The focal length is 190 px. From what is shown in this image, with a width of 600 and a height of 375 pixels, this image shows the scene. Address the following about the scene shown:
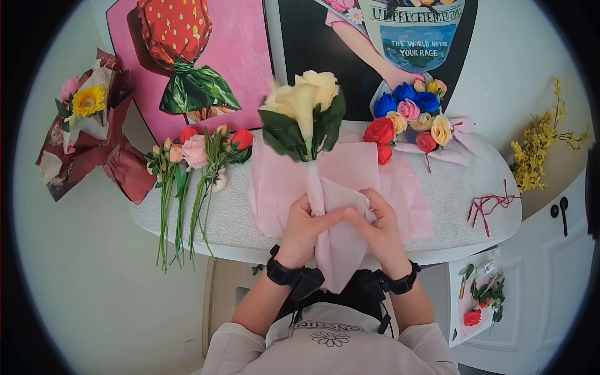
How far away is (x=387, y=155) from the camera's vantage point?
0.408 m

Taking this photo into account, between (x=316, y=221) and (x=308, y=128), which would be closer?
(x=308, y=128)

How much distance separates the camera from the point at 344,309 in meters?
0.448

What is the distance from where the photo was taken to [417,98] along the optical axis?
14.31 inches

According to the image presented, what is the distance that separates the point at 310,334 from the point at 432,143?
480 mm

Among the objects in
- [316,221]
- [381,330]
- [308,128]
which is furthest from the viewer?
[381,330]

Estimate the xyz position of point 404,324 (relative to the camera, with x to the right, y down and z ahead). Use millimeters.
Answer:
(197, 270, 282)

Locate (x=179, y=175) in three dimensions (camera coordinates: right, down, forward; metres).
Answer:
(-0.330, -0.039, 0.419)

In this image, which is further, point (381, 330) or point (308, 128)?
point (381, 330)

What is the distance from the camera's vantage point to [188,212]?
405 millimetres

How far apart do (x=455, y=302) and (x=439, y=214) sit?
51.4cm

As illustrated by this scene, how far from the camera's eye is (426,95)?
34.1 centimetres

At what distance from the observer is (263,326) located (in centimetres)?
29.3

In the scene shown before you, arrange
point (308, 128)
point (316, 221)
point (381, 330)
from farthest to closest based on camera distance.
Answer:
point (381, 330), point (316, 221), point (308, 128)

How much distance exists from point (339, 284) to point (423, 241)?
0.197 metres

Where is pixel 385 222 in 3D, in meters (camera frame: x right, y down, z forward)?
(0.107, 0.042, 0.245)

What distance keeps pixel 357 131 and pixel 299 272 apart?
37.0cm

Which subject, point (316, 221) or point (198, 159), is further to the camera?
point (198, 159)

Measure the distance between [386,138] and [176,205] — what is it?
53.5 cm

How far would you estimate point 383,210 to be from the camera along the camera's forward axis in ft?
0.804

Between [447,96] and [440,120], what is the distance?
0.115m

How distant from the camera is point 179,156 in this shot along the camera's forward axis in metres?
0.402

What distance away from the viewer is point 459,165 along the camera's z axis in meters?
0.428
